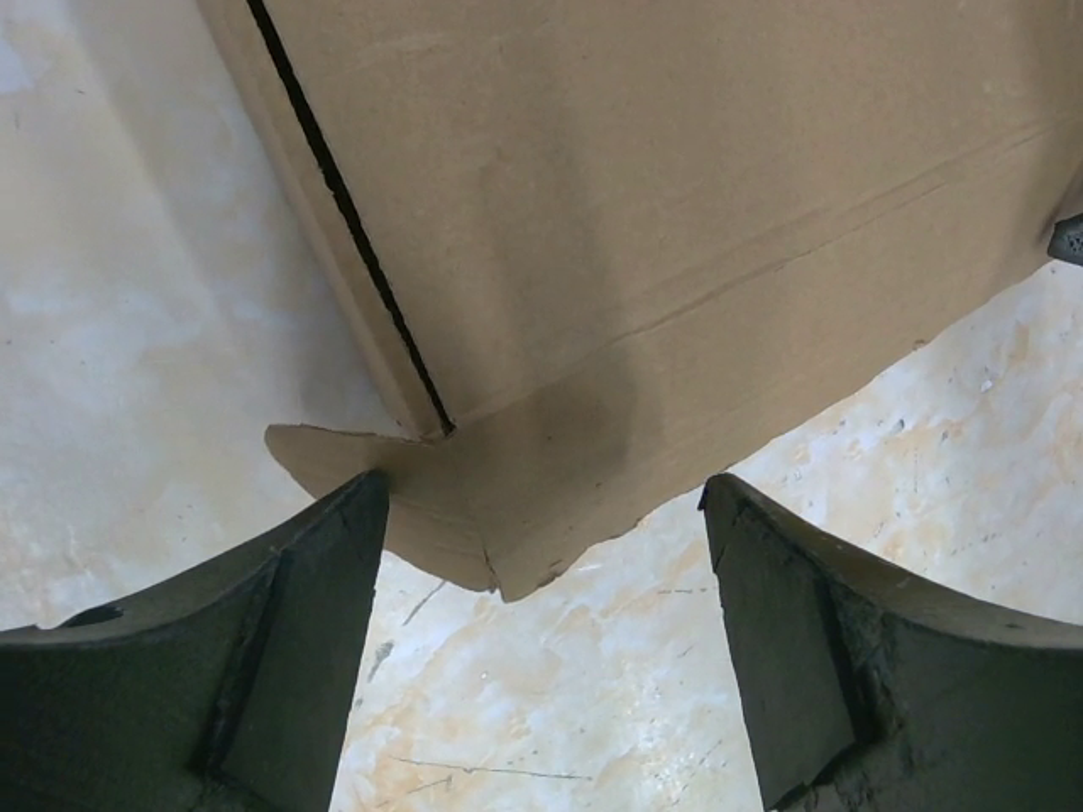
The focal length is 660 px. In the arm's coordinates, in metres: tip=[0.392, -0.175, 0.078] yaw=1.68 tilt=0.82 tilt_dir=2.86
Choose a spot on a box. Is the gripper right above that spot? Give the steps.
Box: pixel (621, 235)
Spot straight below the gripper: (545, 486)
Offset right in the picture ≈ 0.015 m
Offset up in the picture ≈ 0.056 m
Picture right, in the arm's axes = (cos(yaw), sin(yaw)) = (cos(1.68), sin(1.68)) = (-0.109, 0.994)
Picture up, in the arm's axes = (-sin(yaw), cos(yaw)) = (-0.994, -0.109)
Move = offset right × picture right + offset up × picture up = 0.015 × (-0.109, 0.994) + 0.056 × (-0.994, -0.109) = (-0.057, 0.009) m
Goal = tip + move = (0.392, -0.175) + (-0.057, 0.009) = (0.335, -0.166) m
Length of the move = √((-0.057)² + 0.009²) = 0.058 m
Lined up (within 0.02 m)? 0.058 ≥ 0.02, so no
